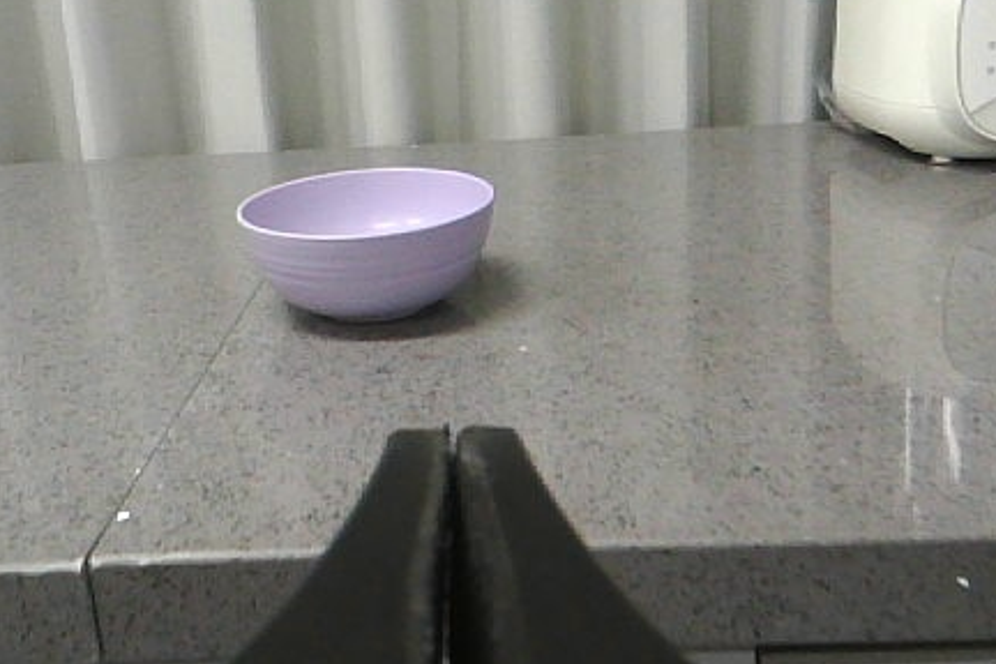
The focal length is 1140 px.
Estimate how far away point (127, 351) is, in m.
0.561
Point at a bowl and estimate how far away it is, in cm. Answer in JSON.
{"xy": [356, 245], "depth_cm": 52.4}
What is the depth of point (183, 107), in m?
1.033
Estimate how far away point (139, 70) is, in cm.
101.2
